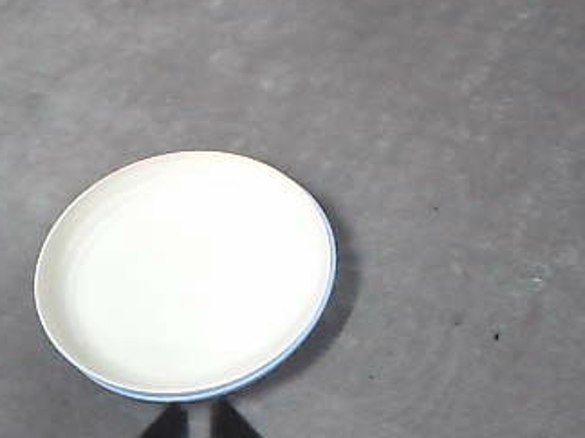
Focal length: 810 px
1. Is the point at (371, 224) farther from the camera than the point at (8, 78)?
no
2. how far is it the point at (8, 78) to the point at (468, 420)
519 mm
3. what depth is the point at (289, 148) at
Estimated at 632 mm.
4. Any idea how far the point at (217, 323) is from the point at (385, 377)?
It's about 112 mm.
5. Give the depth of the point at (217, 323) relative to the camera.
I'd estimate 529 mm.
6. If you stretched a string from the point at (371, 224) straight to the point at (289, 148), how long would it be?
About 100 mm apart.
7. How far away does the point at (430, 408) sit from the point where this was shot?
It's about 481 mm away.
